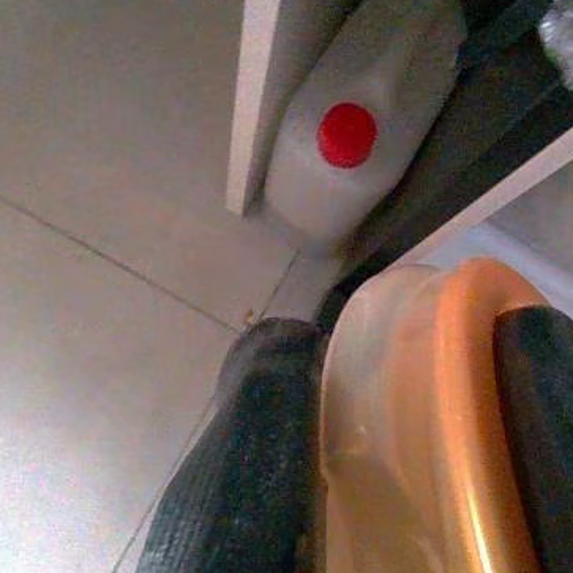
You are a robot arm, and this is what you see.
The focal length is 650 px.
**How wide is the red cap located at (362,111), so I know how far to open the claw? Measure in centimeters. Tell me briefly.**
Edge to edge, the red cap located at (362,111) spans 4.0 cm.

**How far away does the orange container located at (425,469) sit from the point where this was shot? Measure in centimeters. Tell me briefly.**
The depth of the orange container located at (425,469) is 7.0 cm.

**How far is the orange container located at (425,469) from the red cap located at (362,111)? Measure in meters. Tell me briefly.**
Straight-line distance, the orange container located at (425,469) to the red cap located at (362,111): 0.411 m.

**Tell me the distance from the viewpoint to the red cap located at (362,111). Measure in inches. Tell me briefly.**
The depth of the red cap located at (362,111) is 17.7 in.

